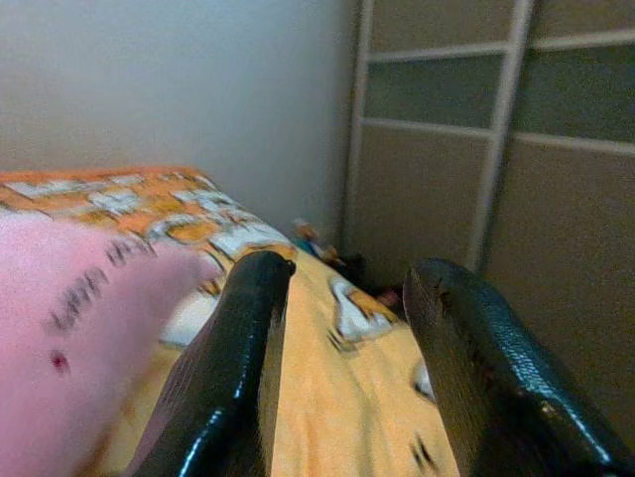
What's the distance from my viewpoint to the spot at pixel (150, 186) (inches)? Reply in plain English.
The distance between the camera and the spot at pixel (150, 186) comes out to 42.0 inches.
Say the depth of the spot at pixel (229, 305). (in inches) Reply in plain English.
The spot at pixel (229, 305) sits 2.9 inches from the camera.
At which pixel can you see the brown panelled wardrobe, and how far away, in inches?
(496, 148), 38.4 inches
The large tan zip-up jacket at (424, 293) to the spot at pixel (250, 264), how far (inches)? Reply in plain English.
I don't see a large tan zip-up jacket.
